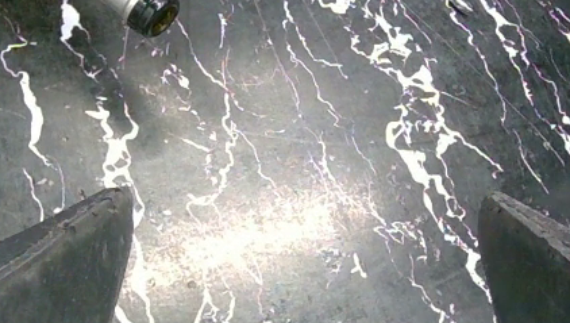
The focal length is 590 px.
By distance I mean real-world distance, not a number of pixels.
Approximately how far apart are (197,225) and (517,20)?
31.2 cm

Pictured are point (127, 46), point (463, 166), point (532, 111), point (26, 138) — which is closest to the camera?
point (26, 138)

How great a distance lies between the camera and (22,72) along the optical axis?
0.366 m

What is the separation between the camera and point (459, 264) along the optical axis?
386mm

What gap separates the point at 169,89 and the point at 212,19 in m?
0.063

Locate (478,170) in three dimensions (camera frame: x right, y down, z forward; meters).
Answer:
(0.140, 0.007, 0.414)

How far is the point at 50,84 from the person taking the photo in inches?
14.45

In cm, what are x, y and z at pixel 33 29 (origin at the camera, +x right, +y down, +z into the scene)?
(-16.1, -8.5, 37.6)

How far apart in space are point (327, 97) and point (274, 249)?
0.113m

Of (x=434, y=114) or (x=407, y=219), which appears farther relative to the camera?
(x=434, y=114)

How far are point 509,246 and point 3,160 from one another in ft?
1.007

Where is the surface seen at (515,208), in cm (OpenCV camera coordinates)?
(5.1, 1.0, 12.7)

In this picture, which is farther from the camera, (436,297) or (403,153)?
(403,153)

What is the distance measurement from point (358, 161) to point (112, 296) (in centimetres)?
27.0

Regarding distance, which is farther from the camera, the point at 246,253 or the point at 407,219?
the point at 407,219

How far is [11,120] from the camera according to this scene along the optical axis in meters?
0.354

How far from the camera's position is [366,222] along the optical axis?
381mm

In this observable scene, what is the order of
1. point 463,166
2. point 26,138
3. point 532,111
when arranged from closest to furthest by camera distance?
1. point 26,138
2. point 463,166
3. point 532,111

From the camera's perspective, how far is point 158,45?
1.287 ft

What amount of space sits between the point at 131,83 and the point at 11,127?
7.5 cm

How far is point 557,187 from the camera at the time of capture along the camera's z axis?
42.4 cm

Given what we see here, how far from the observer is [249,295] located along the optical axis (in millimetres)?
350

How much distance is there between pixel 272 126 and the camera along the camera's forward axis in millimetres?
390
